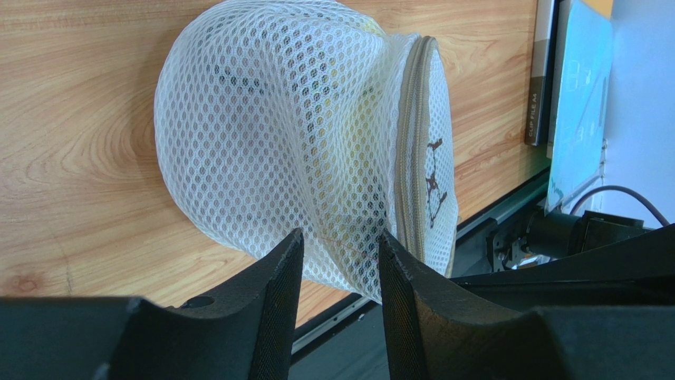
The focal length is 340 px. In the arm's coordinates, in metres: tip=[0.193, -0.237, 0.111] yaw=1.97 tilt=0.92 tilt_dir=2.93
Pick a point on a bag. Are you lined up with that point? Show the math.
Bag: at (303, 133)
Going straight down, the gripper lands at: (334, 234)
Gap right in the image ≈ -0.012 m
Gap up in the image ≈ 0.044 m
Image right, in the arm's axes = (cos(yaw), sin(yaw)) = (cos(1.97), sin(1.97)) = (-0.389, 0.921)
Image up, in the arm's axes = (-sin(yaw), cos(yaw)) = (-0.921, -0.389)
Move = gap right × image right + gap up × image up = -0.012 × (-0.389, 0.921) + 0.044 × (-0.921, -0.389) = (-0.036, -0.028) m
Target = tip + move = (0.193, -0.237) + (-0.036, -0.028) = (0.157, -0.265) m
Distance to move = √((-0.036)² + (-0.028)²) = 0.046 m
Lined up (within 0.02 m)? 0.046 ≥ 0.02, so no
